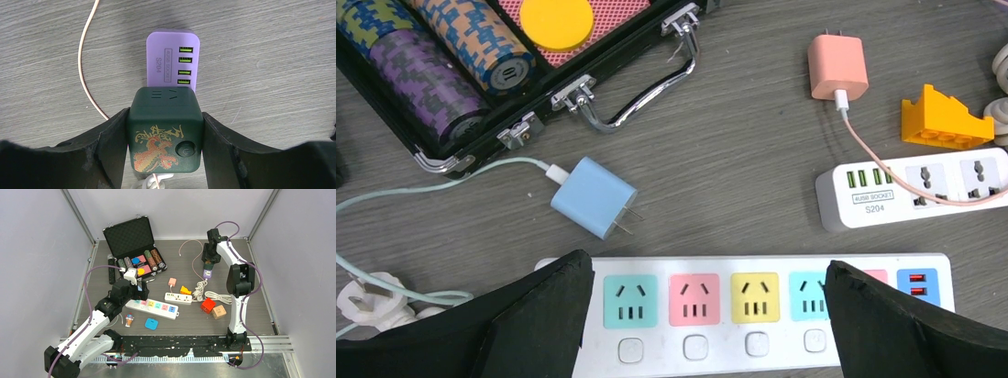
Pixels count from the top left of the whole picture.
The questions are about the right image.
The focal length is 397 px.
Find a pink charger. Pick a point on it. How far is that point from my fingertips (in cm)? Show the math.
Where the fingertips would meet: pixel (708, 270), depth ≈ 14.9 cm
Pink charger: pixel (836, 66), depth ≈ 30.7 cm
Forward = object depth - fingertip depth = 30.7 - 14.9 = 15.8 cm
Right of the fingertips ≈ 9.6 cm
Down from the fingertips ≈ -13.9 cm
Straight-line distance = √(forward² + right² + down²) = √(15.8² + 9.6² + (-13.9)²) = 23.1 cm
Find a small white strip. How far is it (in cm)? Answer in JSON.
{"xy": [920, 188], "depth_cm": 30.5}
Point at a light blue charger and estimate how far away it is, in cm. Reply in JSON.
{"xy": [593, 197], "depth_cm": 26.6}
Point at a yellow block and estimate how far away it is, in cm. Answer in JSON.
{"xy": [941, 119], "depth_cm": 31.5}
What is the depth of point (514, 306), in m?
0.093
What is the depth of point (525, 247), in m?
0.279
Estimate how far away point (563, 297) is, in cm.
12.0
